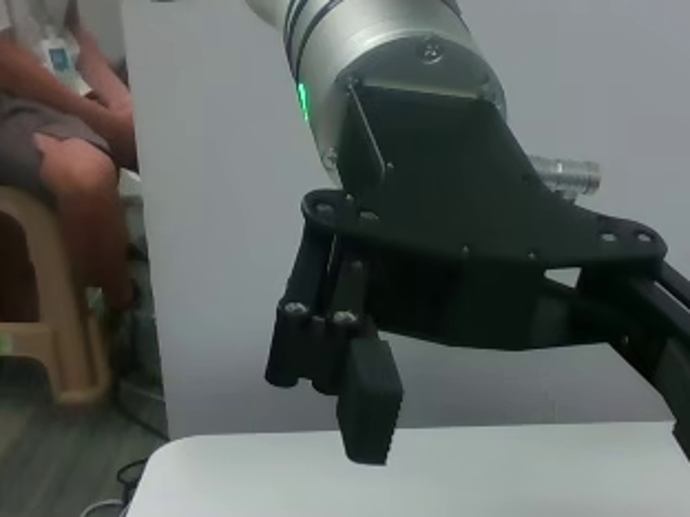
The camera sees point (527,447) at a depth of 74.8 centimetres.
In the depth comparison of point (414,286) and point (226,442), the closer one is point (414,286).
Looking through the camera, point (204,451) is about 76.8 centimetres away.
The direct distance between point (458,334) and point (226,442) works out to 43.9 centimetres.
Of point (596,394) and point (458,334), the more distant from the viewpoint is point (596,394).
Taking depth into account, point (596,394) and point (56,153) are 169.2 centimetres apart.
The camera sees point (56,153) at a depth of 237.1 centimetres.
